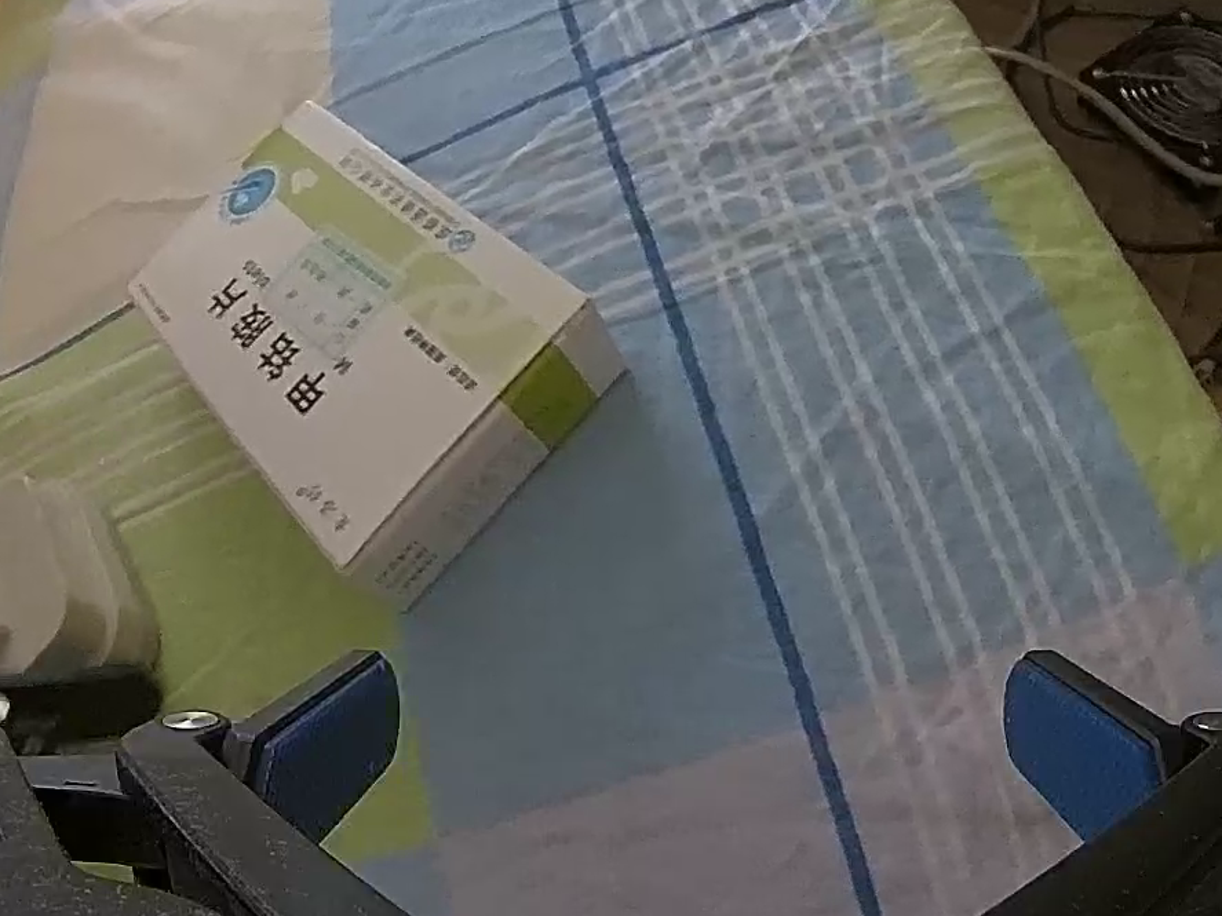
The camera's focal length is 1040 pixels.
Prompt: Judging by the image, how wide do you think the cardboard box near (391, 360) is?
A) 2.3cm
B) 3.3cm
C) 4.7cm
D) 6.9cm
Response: D)

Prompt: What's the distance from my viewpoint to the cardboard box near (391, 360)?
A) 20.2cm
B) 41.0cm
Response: A)

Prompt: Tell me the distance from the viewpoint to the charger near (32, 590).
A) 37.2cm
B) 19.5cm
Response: B)

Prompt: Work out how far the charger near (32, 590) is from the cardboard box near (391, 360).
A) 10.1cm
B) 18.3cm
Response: A)

